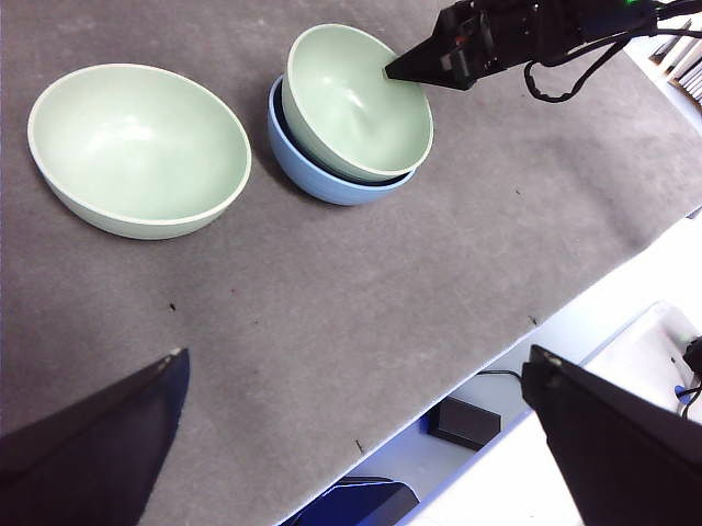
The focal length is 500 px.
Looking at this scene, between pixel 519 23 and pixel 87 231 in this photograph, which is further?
pixel 519 23

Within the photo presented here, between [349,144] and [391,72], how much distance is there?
0.073 meters

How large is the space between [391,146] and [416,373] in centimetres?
20.4

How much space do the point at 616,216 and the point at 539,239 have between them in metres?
0.156

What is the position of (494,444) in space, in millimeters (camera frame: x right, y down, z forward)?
(114, 152, 420)

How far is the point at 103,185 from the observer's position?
1.186 ft

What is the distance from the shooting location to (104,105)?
1.183ft

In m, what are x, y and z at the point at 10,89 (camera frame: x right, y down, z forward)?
(-0.262, -0.131, 0.374)

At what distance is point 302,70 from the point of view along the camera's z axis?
1.394 ft

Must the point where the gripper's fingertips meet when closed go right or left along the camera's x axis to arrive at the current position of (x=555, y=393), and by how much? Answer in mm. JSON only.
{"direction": "right", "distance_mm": 44}

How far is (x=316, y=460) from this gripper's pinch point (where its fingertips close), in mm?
223

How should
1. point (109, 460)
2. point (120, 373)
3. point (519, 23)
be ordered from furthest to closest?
point (519, 23) > point (120, 373) > point (109, 460)

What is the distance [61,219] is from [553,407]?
0.341m

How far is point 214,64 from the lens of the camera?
47.2 cm

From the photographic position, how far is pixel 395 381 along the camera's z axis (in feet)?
1.254

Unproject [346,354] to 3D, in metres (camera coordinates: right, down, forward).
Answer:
(-0.010, 0.069, 0.376)

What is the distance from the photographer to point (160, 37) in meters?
0.460

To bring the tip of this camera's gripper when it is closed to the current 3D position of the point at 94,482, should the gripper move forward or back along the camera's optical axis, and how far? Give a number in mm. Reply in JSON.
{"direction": "back", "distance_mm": 45}

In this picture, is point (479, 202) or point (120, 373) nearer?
point (120, 373)

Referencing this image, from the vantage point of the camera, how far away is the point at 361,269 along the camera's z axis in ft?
1.387

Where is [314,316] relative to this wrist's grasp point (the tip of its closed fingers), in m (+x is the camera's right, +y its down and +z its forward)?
(-0.034, 0.013, 0.249)

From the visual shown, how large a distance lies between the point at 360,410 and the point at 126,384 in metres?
0.268

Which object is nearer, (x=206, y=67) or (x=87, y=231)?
(x=87, y=231)

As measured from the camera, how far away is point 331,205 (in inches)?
17.51

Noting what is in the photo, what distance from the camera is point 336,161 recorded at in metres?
0.375

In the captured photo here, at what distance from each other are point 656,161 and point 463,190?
0.402 m

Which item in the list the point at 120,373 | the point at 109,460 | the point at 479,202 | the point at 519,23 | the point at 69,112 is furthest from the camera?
the point at 479,202
